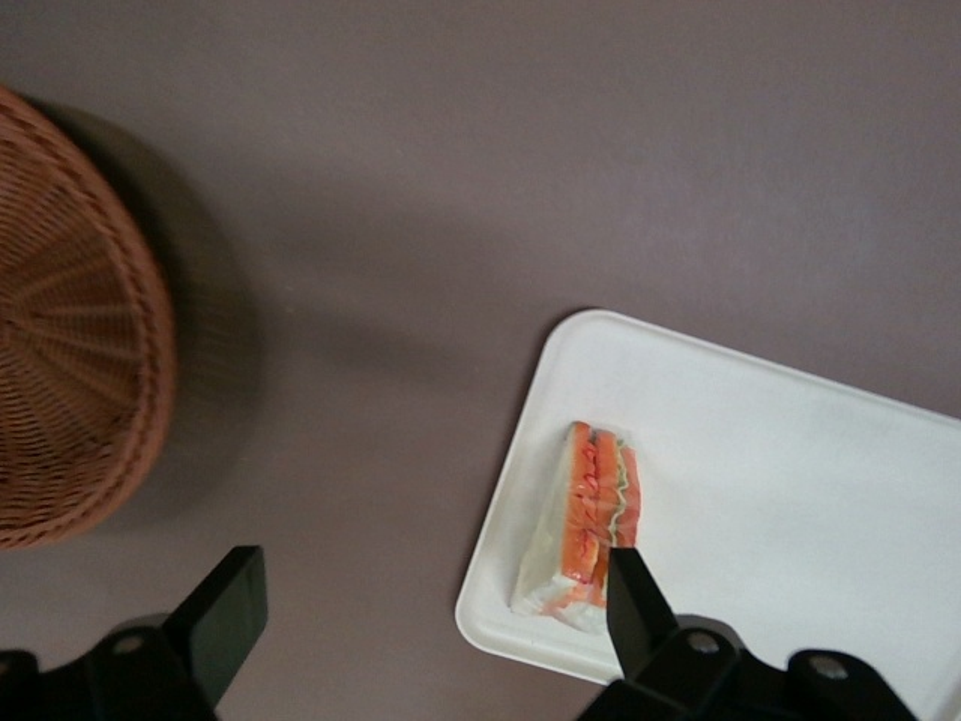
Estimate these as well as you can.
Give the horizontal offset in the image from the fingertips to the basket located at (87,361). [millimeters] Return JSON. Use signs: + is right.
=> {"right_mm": -245}
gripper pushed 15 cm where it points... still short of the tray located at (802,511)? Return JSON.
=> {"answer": true}
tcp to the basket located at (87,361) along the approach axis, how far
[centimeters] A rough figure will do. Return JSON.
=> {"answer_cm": 22}
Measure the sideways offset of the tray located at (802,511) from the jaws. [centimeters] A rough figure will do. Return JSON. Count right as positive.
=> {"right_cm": 23}
